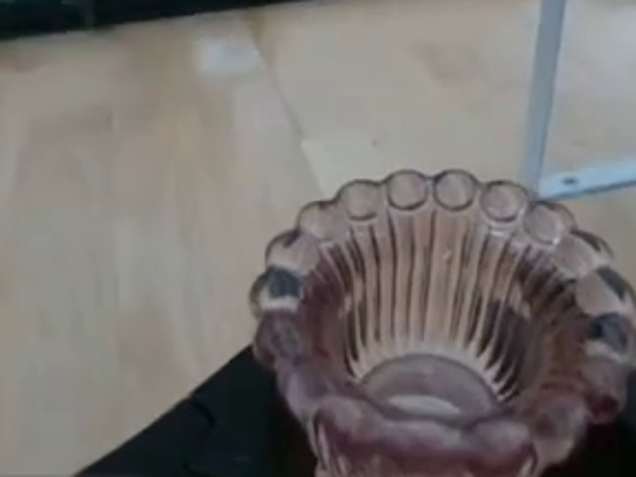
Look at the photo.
Query: Pixel (54, 422) or pixel (601, 400): which one is farther away from the camera?
Result: pixel (54, 422)
Query: the depth at pixel (531, 45), in millimeters? Digits only.
Result: 447
Query: Which is nearer in depth, pixel (297, 409) or pixel (151, 20)?
Result: pixel (297, 409)
